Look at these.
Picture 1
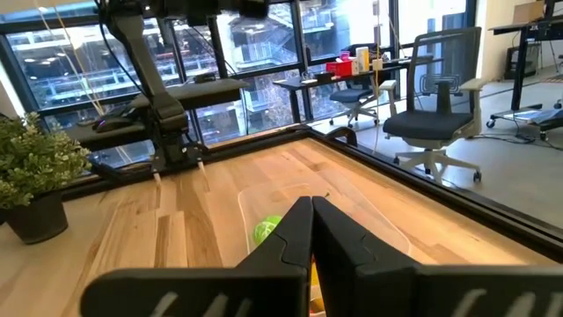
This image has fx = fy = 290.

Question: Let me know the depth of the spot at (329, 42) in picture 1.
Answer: 11.3 feet

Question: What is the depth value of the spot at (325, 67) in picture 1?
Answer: 8.7 feet

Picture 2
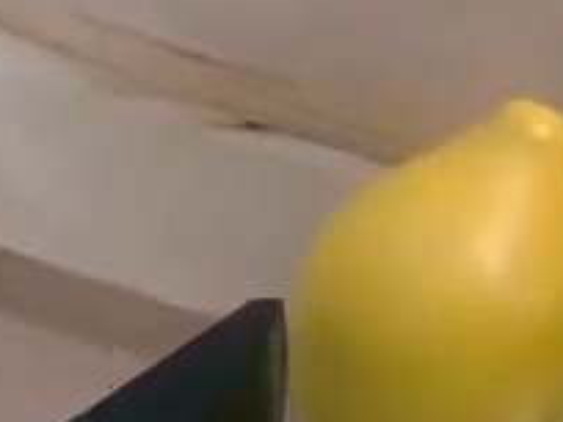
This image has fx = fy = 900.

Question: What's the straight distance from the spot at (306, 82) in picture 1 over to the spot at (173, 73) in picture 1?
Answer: 5.1 feet

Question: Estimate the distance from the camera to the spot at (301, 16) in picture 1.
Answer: 10.8 feet

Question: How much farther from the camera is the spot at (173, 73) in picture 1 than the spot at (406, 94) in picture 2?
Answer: 9.7 feet

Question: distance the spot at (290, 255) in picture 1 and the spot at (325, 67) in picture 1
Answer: 9.0 feet

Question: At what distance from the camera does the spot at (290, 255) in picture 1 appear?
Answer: 0.2 feet

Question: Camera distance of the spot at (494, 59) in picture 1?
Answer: 13.2 feet

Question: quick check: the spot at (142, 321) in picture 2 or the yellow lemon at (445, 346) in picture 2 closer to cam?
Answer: The yellow lemon at (445, 346) in picture 2

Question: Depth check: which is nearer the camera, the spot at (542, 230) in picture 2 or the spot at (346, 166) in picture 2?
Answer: The spot at (542, 230) in picture 2

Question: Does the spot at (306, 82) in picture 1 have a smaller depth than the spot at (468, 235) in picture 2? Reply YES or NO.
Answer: NO

